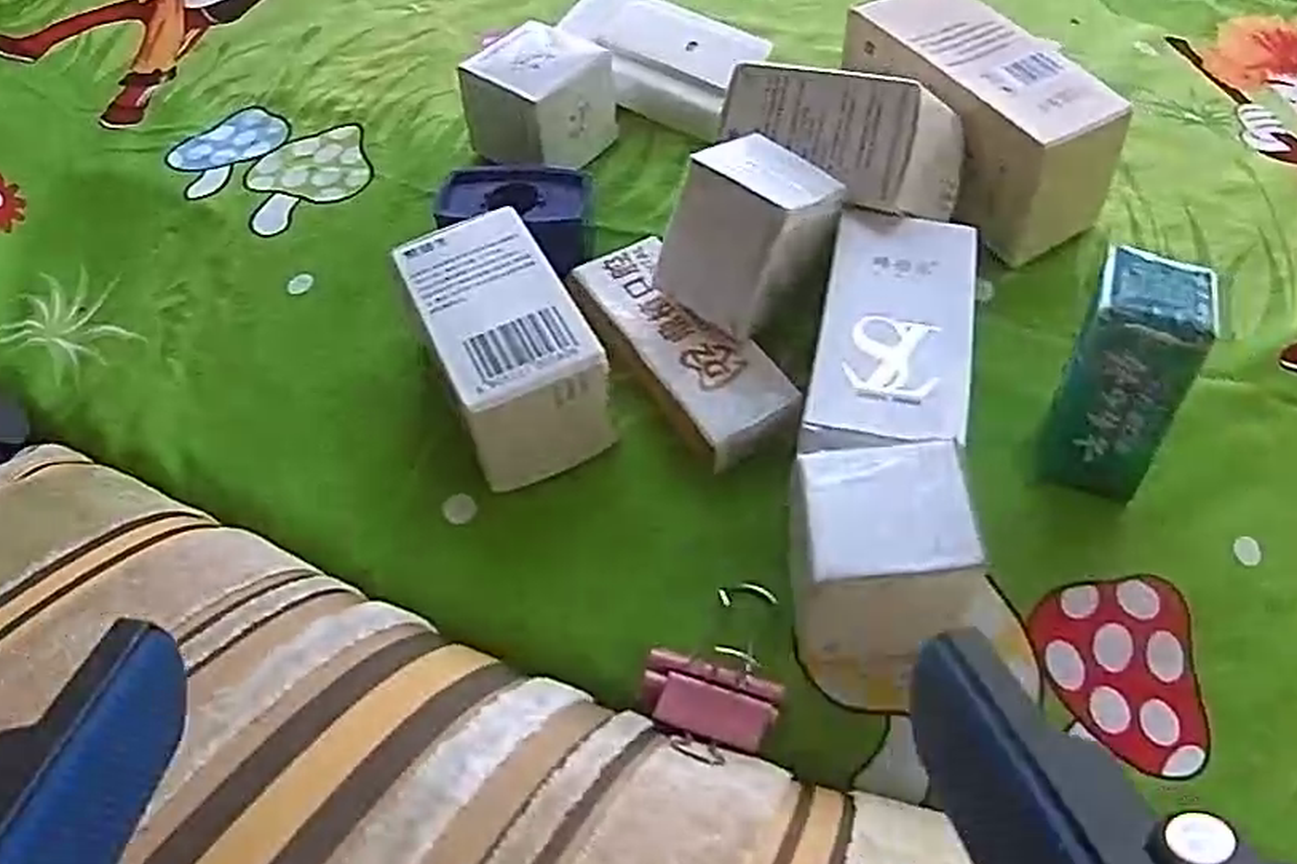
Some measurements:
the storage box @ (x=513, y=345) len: 7.7 centimeters
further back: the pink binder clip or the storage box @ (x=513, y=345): the storage box
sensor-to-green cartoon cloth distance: 42.9 centimeters
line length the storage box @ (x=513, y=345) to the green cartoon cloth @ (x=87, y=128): 29.6 centimeters
